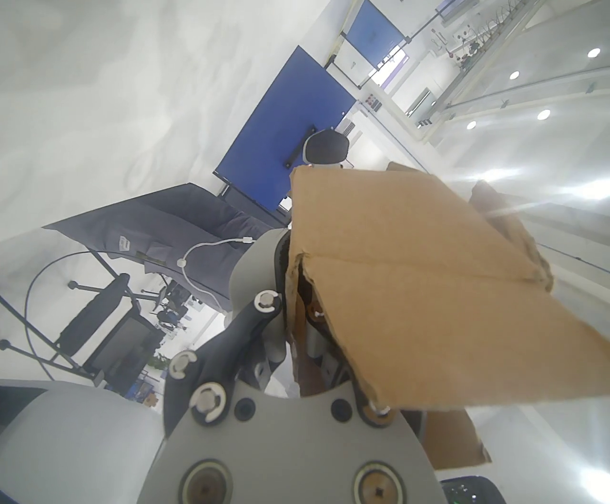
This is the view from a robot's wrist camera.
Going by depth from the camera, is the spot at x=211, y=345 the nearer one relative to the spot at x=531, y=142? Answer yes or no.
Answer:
Yes.
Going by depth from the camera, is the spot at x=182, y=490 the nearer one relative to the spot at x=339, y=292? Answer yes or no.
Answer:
Yes.
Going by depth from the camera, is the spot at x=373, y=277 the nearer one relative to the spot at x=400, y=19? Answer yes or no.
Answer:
Yes.
